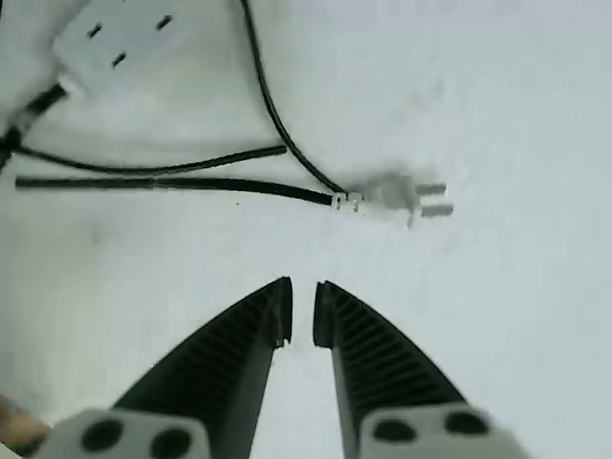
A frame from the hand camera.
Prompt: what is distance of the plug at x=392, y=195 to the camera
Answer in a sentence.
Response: That's 20.9 cm.

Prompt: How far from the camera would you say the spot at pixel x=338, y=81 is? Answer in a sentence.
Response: The spot at pixel x=338, y=81 sits about 18.9 cm away.

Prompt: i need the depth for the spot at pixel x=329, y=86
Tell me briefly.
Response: 18.9 cm or so.

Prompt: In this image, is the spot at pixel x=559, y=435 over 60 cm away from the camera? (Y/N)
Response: N

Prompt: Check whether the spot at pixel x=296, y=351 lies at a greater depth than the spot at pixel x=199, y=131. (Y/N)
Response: Y

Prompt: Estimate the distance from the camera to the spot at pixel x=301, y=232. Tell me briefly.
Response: 20.8 cm or so.

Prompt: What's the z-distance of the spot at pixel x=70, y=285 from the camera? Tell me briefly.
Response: 20.0 cm.

